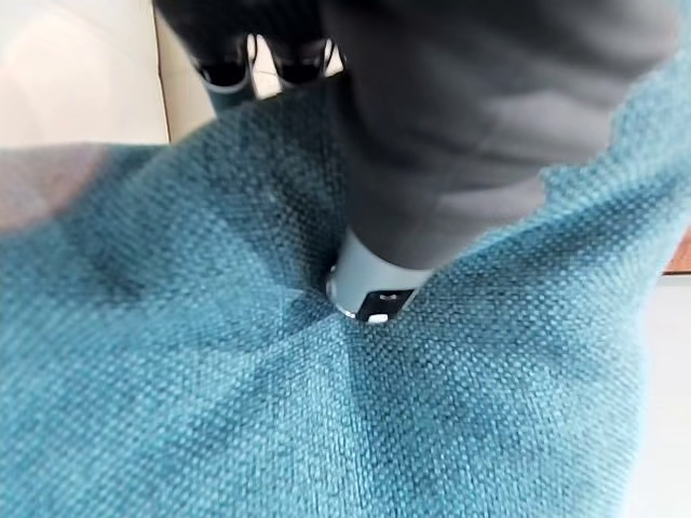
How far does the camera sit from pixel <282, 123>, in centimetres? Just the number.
8.6

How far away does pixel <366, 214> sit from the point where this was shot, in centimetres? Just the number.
7.3

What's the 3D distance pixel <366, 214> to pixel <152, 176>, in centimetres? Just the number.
5.6

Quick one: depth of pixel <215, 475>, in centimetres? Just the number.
8.9

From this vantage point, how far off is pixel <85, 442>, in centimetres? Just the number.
8.4

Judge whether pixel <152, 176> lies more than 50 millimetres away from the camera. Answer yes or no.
yes

